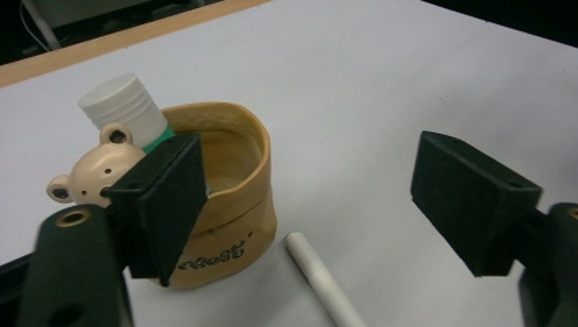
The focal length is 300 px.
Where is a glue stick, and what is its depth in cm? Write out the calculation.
Location: (126, 105)
Opposite edges: (103, 83), (145, 146)
Apparent span = √((145 − 103)² + (146 − 83)²) = 76 px
Real span ≈ 3.2 cm
Depth = focal length × real span / apparent span = 300 × 3.2 / 76 = 12.6 cm
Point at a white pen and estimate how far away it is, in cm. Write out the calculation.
Location: (321, 279)
Opposite edges: (313, 290), (332, 276)
Apparent span = √((332 − 313)² + (290 − 276)²) = 24 px
Real span ≈ 1.3 cm
Depth = focal length × real span / apparent span = 300 × 1.3 / 24 = 16.2 cm
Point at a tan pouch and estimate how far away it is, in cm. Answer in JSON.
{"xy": [235, 205], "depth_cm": 12.6}
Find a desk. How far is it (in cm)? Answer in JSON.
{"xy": [381, 82], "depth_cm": 30.6}
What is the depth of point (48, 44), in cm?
139.4
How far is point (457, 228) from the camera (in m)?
0.085
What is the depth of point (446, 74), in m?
0.316
